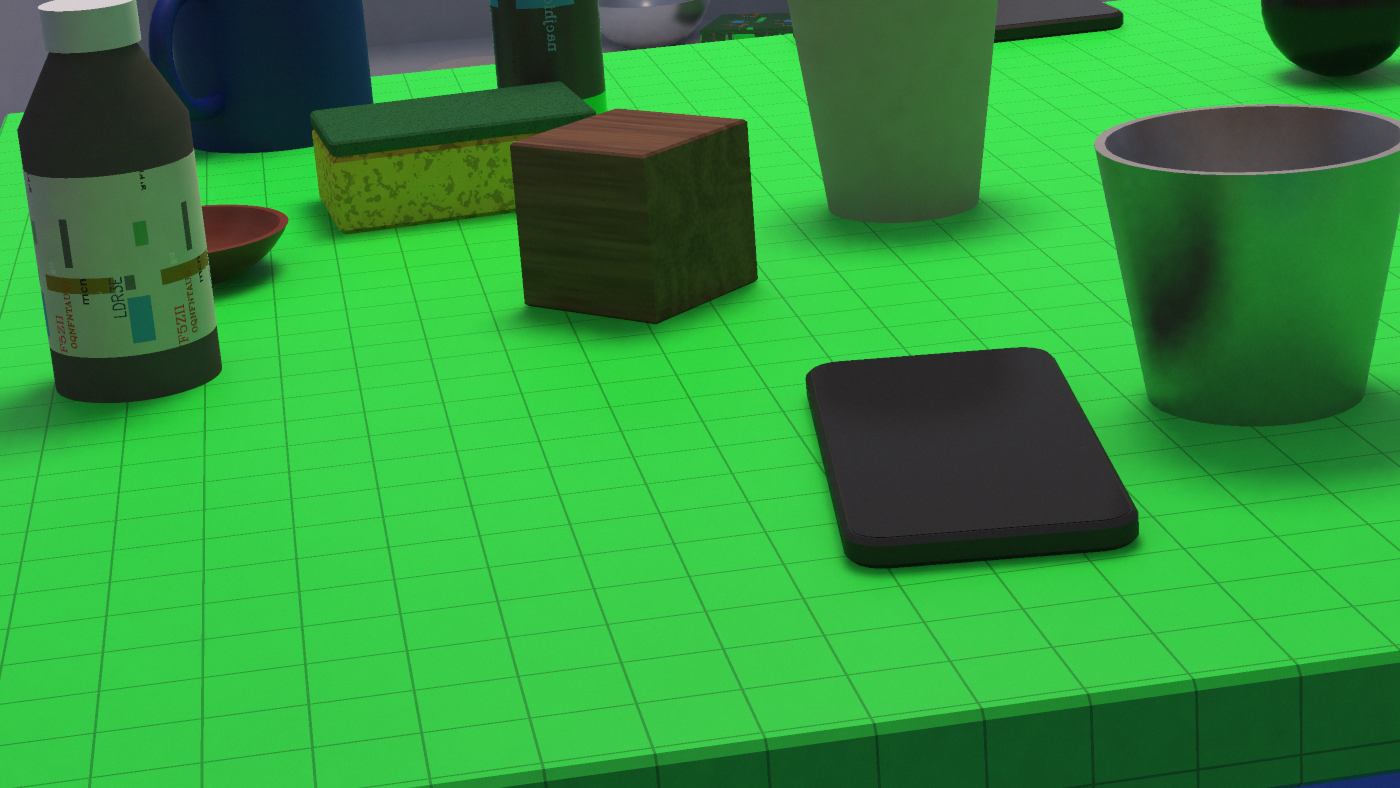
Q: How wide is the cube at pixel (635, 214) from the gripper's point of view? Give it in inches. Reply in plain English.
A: I'd estimate 3.2 inches.
